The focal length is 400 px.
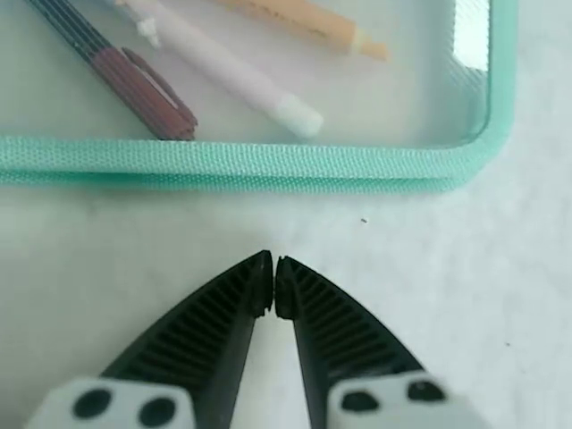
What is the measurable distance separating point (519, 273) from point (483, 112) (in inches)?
2.66

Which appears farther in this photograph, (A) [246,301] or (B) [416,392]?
(A) [246,301]

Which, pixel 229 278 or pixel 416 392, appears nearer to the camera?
pixel 416 392

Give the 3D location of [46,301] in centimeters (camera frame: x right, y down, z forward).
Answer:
(-9.2, 3.2, 15.0)

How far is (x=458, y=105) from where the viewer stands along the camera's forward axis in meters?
0.16

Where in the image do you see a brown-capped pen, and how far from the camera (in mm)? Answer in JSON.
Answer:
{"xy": [147, 94], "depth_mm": 146}

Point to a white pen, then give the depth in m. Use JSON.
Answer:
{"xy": [227, 71], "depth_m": 0.152}

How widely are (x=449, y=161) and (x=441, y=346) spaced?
0.242 feet

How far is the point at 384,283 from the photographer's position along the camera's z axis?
16.2 centimetres

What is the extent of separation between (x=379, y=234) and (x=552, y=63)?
0.10m

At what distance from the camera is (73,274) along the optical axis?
151 mm

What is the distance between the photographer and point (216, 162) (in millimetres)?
143

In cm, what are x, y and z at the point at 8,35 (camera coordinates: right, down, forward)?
(-10.9, -6.9, 15.3)

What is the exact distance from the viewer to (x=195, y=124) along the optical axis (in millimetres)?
149

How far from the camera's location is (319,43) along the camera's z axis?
0.511 feet

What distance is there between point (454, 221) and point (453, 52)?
0.223 ft

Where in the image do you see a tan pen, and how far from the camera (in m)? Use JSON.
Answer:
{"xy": [308, 23], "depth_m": 0.154}

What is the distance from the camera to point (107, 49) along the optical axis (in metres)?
0.15

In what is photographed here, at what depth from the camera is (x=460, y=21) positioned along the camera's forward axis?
0.16 m

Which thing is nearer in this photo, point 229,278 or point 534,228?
point 229,278
